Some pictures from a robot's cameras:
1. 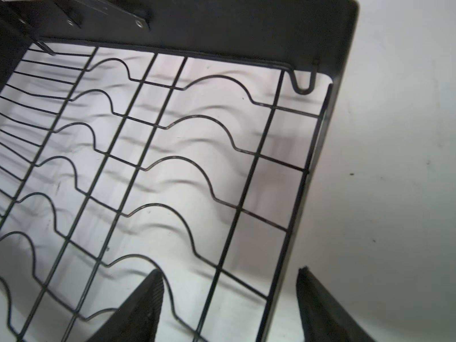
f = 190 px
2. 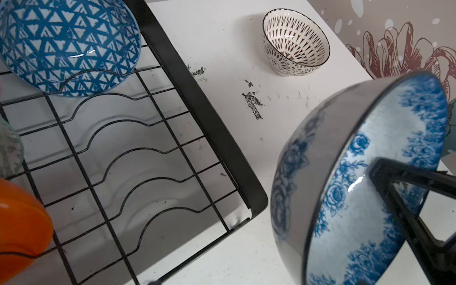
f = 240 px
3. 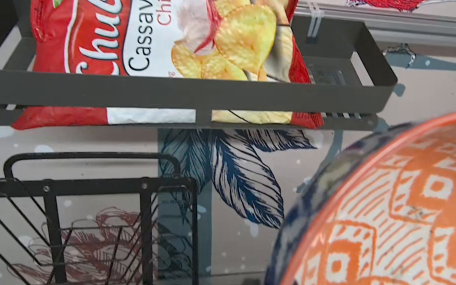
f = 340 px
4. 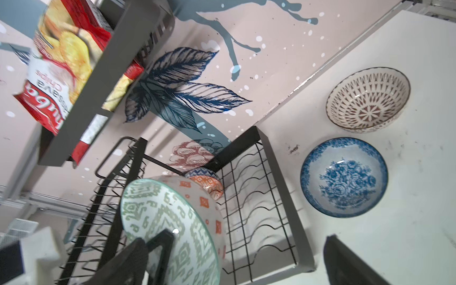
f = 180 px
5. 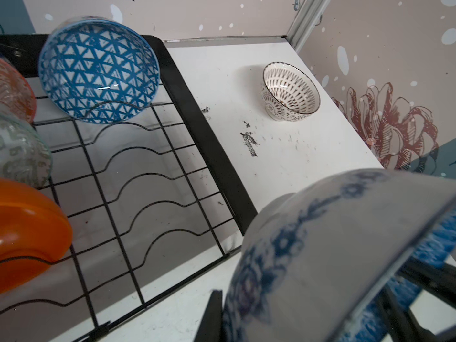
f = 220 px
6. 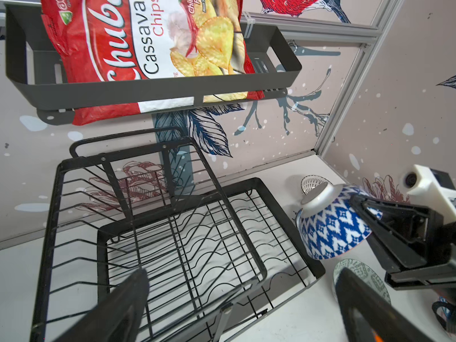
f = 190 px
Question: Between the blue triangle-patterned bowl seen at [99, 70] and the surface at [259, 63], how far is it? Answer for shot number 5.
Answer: It's about 325 mm.

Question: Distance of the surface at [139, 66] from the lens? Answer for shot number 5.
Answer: The camera is 290 mm from the surface at [139, 66].

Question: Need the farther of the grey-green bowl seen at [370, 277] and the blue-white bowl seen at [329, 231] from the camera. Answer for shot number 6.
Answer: The more distant is the grey-green bowl.

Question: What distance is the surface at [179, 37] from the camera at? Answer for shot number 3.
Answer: About 333 mm.

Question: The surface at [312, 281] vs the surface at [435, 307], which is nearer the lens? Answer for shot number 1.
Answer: The surface at [312, 281] is nearer.

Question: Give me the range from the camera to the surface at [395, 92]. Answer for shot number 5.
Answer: The depth is 470 mm.

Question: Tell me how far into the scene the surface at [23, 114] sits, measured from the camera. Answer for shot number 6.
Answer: About 365 mm.

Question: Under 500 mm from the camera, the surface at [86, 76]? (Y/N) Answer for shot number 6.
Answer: Y

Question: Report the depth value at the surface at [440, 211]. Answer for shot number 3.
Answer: Approximately 125 mm.

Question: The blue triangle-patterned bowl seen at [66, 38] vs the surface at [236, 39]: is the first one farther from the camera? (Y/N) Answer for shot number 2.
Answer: N

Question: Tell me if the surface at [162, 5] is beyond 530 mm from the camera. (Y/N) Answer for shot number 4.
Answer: N

